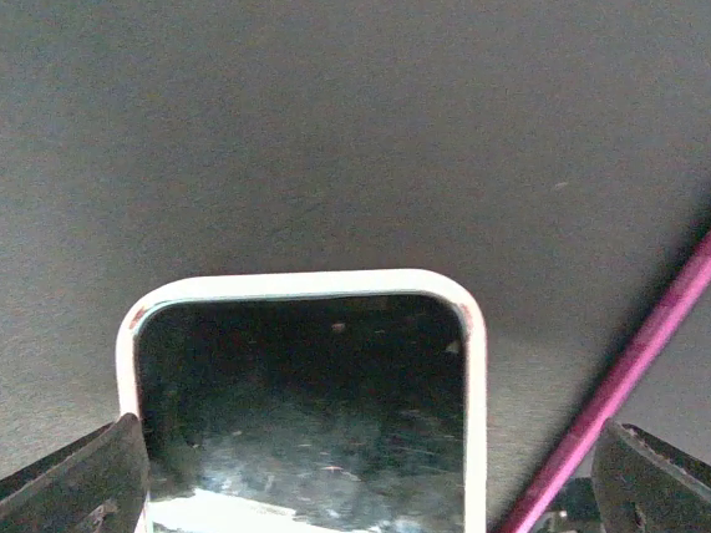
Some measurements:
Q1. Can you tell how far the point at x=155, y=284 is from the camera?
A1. 10.8 centimeters

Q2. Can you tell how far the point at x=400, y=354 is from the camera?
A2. 10.4 centimeters

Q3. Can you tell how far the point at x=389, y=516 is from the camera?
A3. 10.9 centimeters

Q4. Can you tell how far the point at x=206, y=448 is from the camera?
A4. 10.5 centimeters

